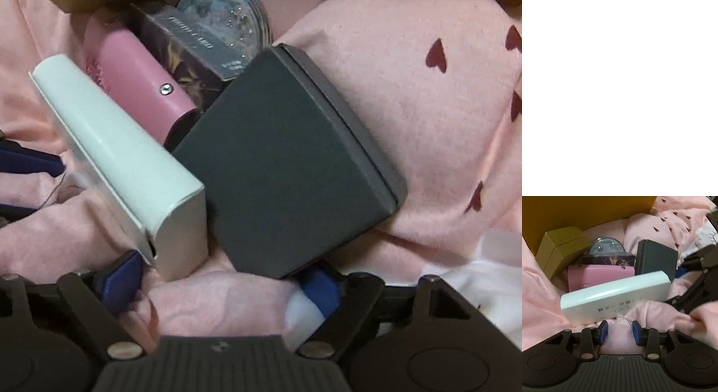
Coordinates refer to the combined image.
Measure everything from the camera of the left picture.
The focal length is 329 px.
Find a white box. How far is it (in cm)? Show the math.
Pixel: (122, 146)
Edge pixels: (94, 182), (155, 140)
Size in pixels = √((155 - 94)² + (182 - 140)²) = 74 px
Actual size ≈ 3.1 cm
Depth = focal length × actual size / size in pixels = 329 × 3.1 / 74 = 13.8 cm
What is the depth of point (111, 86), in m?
0.169
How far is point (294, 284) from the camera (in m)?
0.119
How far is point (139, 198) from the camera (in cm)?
11.5
